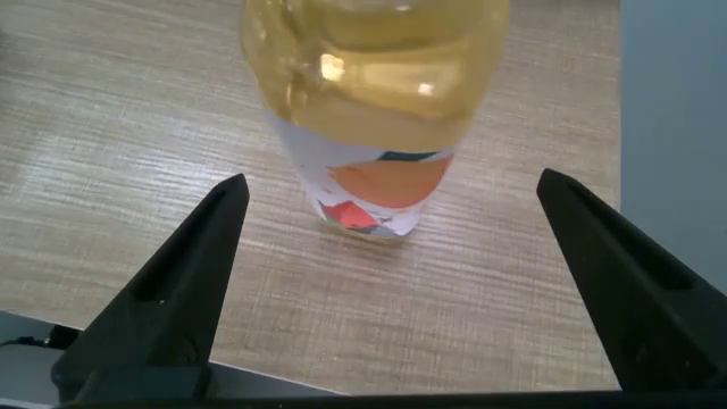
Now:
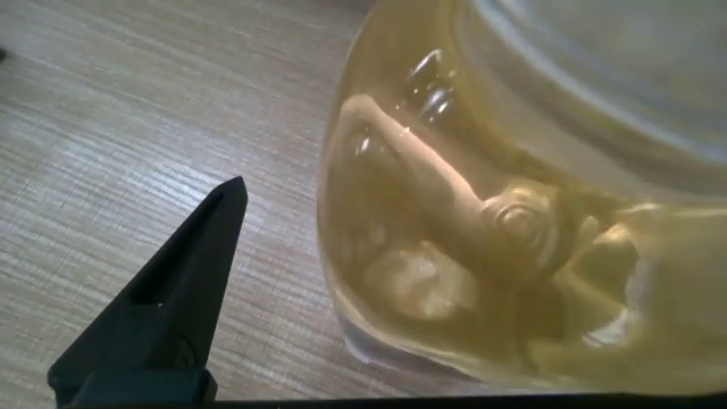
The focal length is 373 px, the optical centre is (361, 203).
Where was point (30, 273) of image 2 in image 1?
[60, 201]
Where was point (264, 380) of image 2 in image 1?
[258, 250]
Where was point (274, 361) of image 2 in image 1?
[264, 236]
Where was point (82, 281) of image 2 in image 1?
[103, 201]
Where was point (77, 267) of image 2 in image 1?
[97, 191]
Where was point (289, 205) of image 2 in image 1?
[258, 120]
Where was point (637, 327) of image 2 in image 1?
hidden
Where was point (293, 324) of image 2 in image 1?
[275, 207]
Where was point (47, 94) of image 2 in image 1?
[39, 62]
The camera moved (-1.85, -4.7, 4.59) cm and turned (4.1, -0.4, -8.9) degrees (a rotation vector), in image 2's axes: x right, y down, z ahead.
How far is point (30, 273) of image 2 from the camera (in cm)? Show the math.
Same point in image 1: (60, 201)
Lens distortion: small
Corrected for the turn = (60, 201) rotated by (-4.1, 0.4, 8.9) degrees = (67, 182)
Shift in y = 182 − 273 = -91 px
Pixels from centre = 182 − 203 = -21 px
Depth = (focal length × move down − pixels from centre × move ahead) ÷ shift = (373 × (-4.7) − (-21) × 4.59) ÷ (-91) = (-1753.1 − (-96.39)) ÷ (-91) = -1656.71 ÷ (-91) = 18.2 cm
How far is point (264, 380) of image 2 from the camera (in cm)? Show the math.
Same point in image 1: (258, 250)
Lens distortion: small
Corrected for the turn = (258, 250) rotated by (-4.1, 0.4, 8.9) degrees = (252, 261)
Shift in y = 261 − 380 = -119 px
Pixels from centre = 261 − 203 = 58 px
Depth = (focal length × move down − pixels from centre × move ahead) ÷ shift = (373 × (-4.7) − 58 × 4.59) ÷ (-119) = (-1753.1 − 266.22) ÷ (-119) = -2019.32 ÷ (-119) = 17.0 cm
